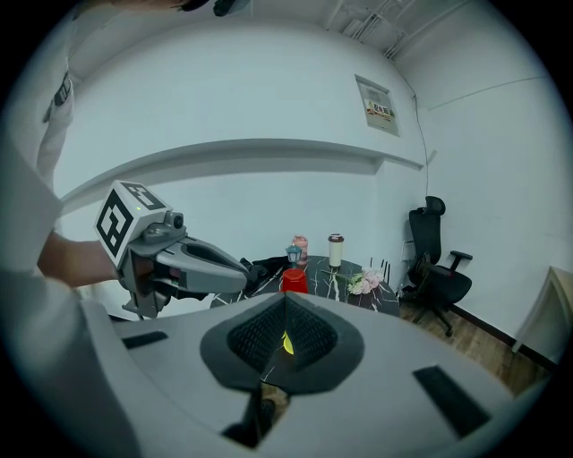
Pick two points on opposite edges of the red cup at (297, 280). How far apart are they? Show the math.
True size ≈ 4.5 cm
Edges: (283, 280), (306, 281)
Apparent size = √((306 - 283)² + (281 - 280)²) = 23 px
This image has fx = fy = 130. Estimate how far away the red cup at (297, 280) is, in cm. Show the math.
Depth = focal length × true size / apparent size = 130 × 4.5 / 23 = 25.4 cm
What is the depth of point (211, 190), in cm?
80.2
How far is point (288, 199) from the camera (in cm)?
91.4
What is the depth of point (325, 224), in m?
1.000
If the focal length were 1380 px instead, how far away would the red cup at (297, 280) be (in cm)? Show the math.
Depth = focal length × true size / apparent size = 1380 × 4.5 / 23 = 270.0 cm
